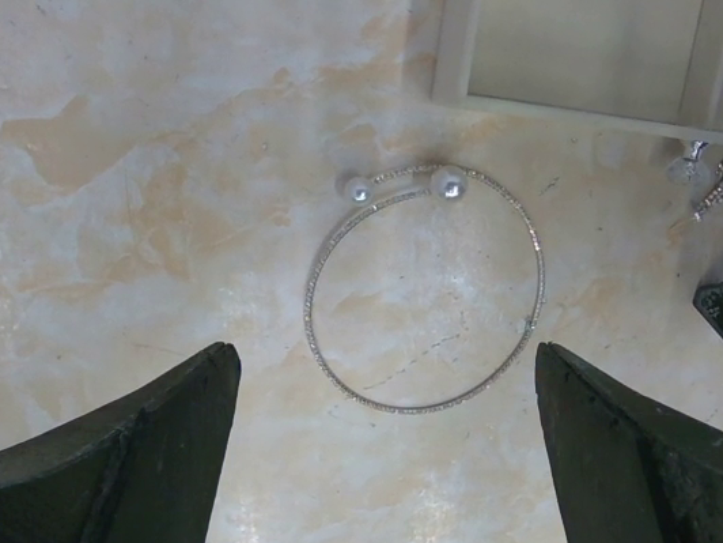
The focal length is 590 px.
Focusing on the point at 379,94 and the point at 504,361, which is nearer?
the point at 379,94

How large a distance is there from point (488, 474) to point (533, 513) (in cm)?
4.1

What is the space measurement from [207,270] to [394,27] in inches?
4.63

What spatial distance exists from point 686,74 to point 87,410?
0.290 meters

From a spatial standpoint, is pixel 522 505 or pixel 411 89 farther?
pixel 522 505

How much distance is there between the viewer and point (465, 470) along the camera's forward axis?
11.39 inches

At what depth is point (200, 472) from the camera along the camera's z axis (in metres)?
0.116

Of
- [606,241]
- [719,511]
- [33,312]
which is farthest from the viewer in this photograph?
[606,241]

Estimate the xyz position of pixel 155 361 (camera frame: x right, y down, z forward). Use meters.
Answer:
(-0.084, 0.037, 0.241)

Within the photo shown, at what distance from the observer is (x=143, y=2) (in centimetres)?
20.1

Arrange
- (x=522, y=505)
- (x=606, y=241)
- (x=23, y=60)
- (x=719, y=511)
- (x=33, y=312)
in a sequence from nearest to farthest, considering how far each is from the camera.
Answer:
(x=719, y=511)
(x=23, y=60)
(x=33, y=312)
(x=606, y=241)
(x=522, y=505)

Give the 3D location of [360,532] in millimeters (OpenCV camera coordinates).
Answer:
(0, 129, 288)

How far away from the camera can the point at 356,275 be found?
0.810 feet

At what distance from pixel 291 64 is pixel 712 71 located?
17.4 centimetres

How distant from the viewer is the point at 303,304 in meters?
0.246

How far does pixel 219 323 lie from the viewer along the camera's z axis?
9.51 inches

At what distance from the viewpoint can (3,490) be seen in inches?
2.27

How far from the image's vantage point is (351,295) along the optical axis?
24.9 centimetres

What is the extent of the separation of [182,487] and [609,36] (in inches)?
9.06

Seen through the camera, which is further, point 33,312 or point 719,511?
point 33,312

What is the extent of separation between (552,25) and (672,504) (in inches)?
8.12

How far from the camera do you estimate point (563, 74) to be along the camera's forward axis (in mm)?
237

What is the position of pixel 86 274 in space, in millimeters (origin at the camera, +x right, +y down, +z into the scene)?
(-104, 1, 225)
